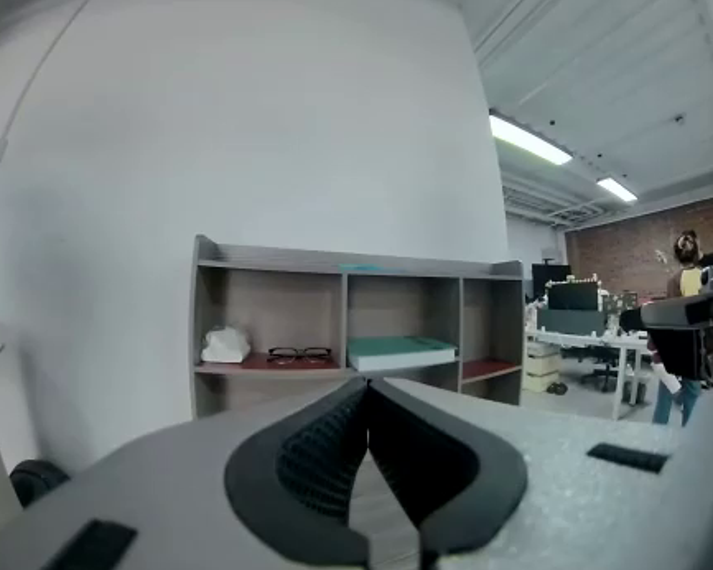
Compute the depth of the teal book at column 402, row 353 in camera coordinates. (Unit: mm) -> 521 mm
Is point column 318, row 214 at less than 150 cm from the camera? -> yep
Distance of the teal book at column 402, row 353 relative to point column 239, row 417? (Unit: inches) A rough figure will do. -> 19 in
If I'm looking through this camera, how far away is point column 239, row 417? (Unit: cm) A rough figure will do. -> 8 cm
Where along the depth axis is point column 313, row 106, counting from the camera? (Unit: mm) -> 633 mm
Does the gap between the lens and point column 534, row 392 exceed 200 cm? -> yep
